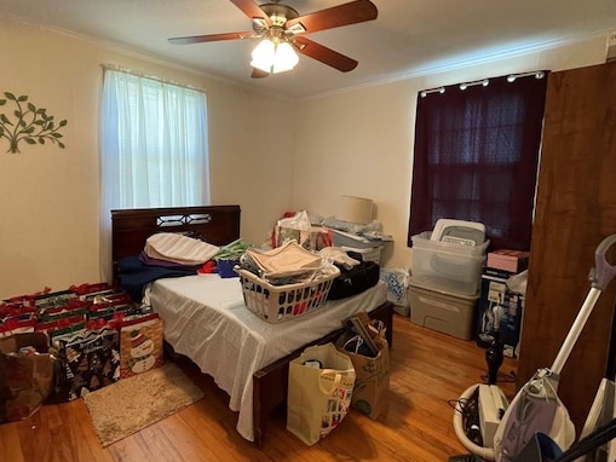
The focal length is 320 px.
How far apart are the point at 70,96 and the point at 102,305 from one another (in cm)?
163

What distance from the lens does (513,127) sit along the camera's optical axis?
268cm

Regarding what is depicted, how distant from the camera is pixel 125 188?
107 inches

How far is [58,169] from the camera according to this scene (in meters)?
2.38

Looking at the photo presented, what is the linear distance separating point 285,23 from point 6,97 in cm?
203

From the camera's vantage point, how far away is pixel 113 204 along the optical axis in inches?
105

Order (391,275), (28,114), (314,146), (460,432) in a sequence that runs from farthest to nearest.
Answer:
(314,146) > (391,275) > (28,114) > (460,432)

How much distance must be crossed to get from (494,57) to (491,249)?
1620 mm

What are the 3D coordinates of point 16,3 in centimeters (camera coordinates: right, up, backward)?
(-185, 145, -188)

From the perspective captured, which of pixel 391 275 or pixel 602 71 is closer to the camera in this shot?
pixel 602 71

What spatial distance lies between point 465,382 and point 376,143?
7.69 feet

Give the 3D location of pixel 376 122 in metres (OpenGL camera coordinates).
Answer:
(0.74, 1.18, -3.49)

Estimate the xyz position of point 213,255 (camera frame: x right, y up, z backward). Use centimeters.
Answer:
(-82, -21, -278)

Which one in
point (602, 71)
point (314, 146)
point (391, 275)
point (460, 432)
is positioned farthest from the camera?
point (314, 146)

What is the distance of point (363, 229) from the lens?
11.4 ft

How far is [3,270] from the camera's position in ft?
7.29

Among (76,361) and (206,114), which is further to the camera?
(206,114)

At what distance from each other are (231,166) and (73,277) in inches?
71.8

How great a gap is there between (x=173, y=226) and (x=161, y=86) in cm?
130

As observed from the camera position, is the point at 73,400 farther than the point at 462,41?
No

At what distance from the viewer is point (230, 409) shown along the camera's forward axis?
1.81 meters

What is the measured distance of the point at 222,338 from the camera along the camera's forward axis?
1791mm

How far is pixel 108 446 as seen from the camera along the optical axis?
1.60 meters
